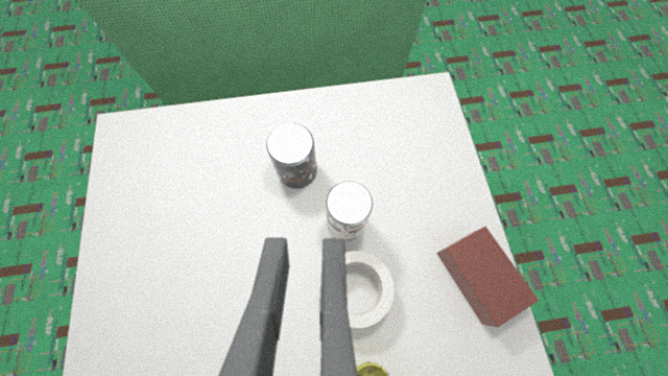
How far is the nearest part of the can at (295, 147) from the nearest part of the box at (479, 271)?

10in.

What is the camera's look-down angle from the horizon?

70 deg.

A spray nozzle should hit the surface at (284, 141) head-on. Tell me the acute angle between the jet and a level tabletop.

90 deg.

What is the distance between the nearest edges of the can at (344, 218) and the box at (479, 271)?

5in.

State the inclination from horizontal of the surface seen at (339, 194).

0 deg.

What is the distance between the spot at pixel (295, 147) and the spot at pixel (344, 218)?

5in.

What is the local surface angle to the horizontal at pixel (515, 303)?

0 deg.

